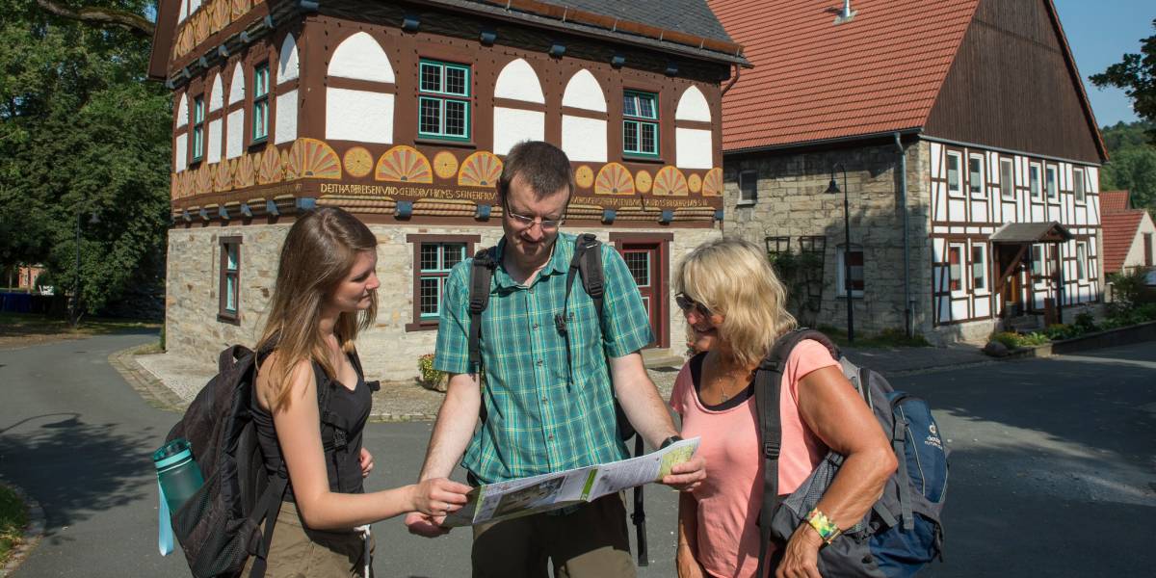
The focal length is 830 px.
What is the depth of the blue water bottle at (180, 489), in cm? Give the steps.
Edge pixels: (167, 442), (173, 551)
Actual size ≈ 29.7 cm
Apparent size = √((173 - 167)² + (551 - 442)²) = 109 px
Depth = focal length · actual size / apparent size = 830 · 29.7 / 109 = 226.2 cm
